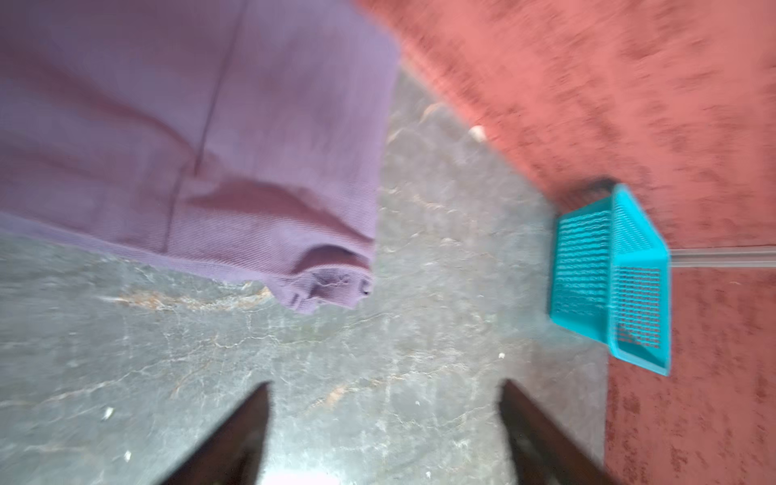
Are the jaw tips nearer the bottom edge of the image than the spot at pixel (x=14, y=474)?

No.

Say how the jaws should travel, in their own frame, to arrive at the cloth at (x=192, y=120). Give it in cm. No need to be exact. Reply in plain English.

13 cm left, 7 cm up and 14 cm forward in the hand's frame.

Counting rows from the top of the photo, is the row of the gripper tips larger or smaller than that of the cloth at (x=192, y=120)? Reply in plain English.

The row number is larger for the gripper tips.

